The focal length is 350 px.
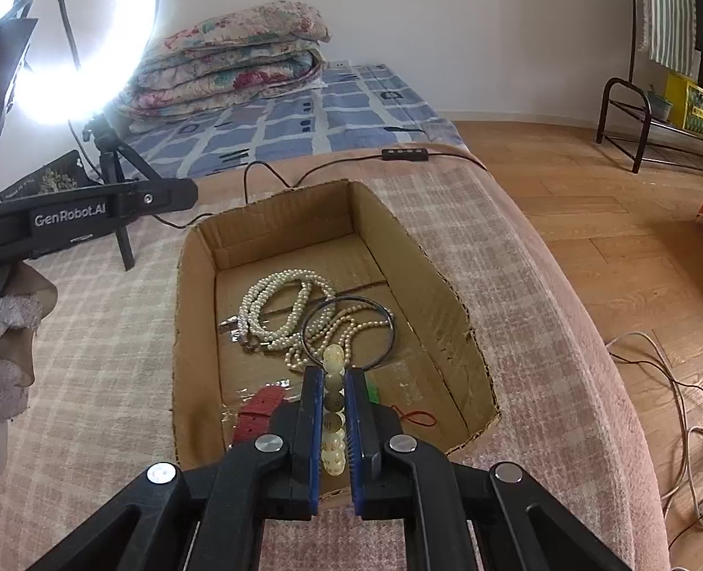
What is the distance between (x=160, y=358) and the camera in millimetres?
267

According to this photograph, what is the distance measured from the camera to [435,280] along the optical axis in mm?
224

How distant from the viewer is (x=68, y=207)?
0.278 ft

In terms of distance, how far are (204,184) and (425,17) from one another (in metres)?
1.346

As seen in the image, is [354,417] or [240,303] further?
[240,303]

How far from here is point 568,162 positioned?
1173 millimetres

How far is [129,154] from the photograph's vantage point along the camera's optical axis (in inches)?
14.15

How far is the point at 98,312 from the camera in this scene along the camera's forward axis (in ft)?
1.040

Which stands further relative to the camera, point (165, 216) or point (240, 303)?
point (165, 216)

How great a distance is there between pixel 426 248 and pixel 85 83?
42.5 cm

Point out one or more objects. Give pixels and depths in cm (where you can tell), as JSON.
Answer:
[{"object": "tripod", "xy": [123, 248], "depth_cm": 37.3}, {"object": "pale bead bracelet", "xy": [333, 400]}, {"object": "checked blanket", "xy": [89, 356], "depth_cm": 27.3}, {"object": "dark bangle", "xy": [384, 339]}, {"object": "red strap", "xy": [263, 406]}]

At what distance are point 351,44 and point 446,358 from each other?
1.520 meters

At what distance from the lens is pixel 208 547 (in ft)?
0.130

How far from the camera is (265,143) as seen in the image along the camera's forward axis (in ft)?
2.147

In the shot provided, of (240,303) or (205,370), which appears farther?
(240,303)

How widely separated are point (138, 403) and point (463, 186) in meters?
0.422

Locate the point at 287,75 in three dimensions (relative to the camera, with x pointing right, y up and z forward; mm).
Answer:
(-189, 659, 924)

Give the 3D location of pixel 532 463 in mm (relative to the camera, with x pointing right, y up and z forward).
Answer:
(119, -114, 179)
